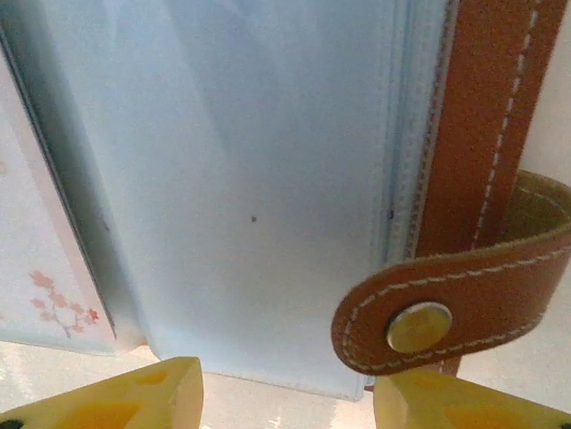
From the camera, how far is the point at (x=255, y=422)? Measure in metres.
0.142
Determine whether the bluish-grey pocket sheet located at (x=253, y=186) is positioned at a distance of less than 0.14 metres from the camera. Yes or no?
yes
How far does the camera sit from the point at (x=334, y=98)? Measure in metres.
0.065
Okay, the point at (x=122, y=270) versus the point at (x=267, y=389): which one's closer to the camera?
point at (x=122, y=270)
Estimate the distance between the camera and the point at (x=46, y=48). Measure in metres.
0.070
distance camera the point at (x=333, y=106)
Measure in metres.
0.066
